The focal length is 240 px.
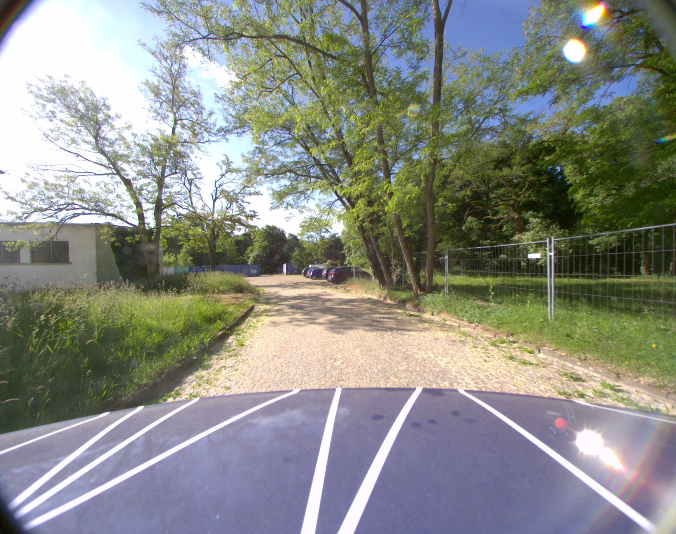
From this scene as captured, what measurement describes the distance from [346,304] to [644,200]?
408 inches

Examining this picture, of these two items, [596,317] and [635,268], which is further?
[635,268]

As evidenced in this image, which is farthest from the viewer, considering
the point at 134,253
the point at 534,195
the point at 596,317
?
the point at 534,195

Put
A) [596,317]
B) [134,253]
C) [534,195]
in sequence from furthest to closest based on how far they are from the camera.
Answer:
[534,195], [134,253], [596,317]

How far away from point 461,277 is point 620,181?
1458cm

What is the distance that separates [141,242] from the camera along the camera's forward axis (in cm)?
1613

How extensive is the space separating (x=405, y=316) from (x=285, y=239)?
2414 inches

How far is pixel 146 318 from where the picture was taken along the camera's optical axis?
16.9 ft

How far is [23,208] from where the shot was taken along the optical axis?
444 inches

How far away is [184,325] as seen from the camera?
5421 millimetres

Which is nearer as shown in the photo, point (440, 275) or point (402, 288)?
point (402, 288)

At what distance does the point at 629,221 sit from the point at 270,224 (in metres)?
65.6

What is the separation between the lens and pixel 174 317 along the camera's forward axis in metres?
5.48

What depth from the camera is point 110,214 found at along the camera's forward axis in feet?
50.0

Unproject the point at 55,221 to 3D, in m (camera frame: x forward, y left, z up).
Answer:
(12.75, 15.24, 2.58)

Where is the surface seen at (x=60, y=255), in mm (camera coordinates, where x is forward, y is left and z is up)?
(14490, 17033, 846)

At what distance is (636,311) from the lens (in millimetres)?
6622

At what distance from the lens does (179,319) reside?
536 centimetres

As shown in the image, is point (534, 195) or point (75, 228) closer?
point (75, 228)

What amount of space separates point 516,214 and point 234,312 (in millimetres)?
28176

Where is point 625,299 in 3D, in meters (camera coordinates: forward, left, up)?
(8.67, -10.44, -1.10)

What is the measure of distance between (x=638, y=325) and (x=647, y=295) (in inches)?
272

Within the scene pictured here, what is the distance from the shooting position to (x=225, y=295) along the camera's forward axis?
15.7 meters
